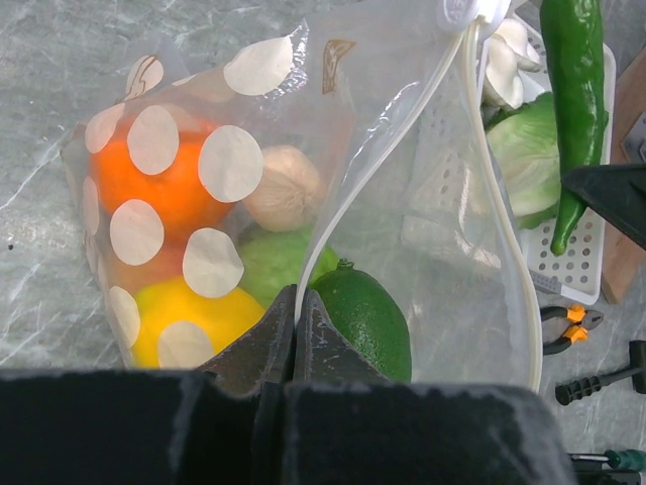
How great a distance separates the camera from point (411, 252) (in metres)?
0.422

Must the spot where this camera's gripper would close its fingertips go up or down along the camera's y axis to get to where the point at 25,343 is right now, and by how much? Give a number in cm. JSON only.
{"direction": "down", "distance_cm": 4.3}

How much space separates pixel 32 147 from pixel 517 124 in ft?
1.312

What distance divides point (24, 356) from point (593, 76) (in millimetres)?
387

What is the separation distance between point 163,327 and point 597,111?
28.1cm

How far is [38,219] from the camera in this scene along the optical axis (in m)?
0.273

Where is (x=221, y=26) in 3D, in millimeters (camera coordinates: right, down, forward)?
(-81, -172, 347)

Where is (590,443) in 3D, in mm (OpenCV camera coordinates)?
(343, 257, 552)

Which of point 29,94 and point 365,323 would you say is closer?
point 365,323

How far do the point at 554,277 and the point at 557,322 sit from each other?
86 mm

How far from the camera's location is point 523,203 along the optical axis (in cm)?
40.2

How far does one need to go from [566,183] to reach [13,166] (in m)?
0.348

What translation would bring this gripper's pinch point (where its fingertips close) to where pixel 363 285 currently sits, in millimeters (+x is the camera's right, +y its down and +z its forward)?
(27, 3, 69)

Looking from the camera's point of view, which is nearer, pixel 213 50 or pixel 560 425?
pixel 213 50

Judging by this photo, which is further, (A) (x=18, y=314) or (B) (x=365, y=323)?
(A) (x=18, y=314)

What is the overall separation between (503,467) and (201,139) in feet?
0.663

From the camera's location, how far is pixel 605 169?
0.862 ft

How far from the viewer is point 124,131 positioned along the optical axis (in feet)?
0.707

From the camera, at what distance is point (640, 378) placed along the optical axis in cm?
60.7

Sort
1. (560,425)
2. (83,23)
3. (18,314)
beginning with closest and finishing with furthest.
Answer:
1. (18,314)
2. (83,23)
3. (560,425)

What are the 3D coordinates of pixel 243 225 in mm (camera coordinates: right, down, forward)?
(-39, -8, 214)

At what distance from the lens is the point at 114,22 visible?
1.004 feet

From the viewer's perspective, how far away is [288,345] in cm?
9.5

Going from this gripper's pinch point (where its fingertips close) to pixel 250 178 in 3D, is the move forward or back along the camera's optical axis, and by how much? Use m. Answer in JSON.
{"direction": "forward", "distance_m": 0.060}

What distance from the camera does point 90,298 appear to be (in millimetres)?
284

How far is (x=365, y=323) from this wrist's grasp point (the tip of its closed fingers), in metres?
0.065

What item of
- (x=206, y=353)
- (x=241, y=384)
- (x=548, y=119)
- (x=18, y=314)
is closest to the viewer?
(x=241, y=384)
